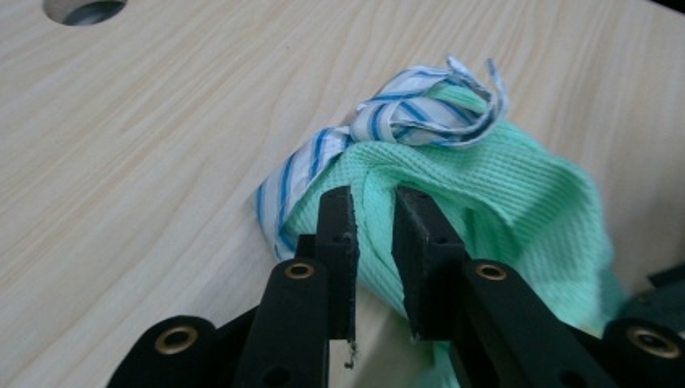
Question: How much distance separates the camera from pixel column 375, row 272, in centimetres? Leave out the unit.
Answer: 13

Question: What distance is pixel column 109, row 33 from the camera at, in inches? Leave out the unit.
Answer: 8

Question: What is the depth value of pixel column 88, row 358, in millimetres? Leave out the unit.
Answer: 135

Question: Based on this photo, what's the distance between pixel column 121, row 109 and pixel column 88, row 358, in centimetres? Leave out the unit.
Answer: 12

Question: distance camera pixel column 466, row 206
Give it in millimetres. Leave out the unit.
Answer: 143

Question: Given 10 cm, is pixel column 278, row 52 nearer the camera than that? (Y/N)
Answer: N

